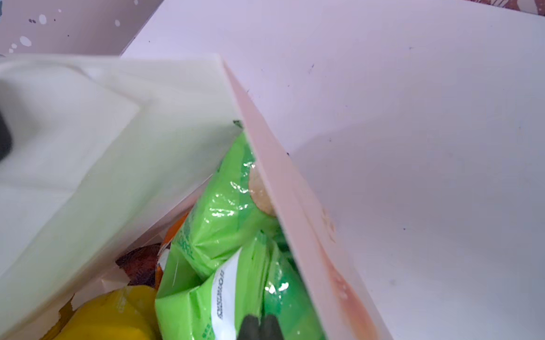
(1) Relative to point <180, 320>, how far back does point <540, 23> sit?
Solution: 7.8 in
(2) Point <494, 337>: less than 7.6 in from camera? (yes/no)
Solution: no
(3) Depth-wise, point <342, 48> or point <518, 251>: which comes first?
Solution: point <518, 251>
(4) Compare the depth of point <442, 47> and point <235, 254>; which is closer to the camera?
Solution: point <235, 254>
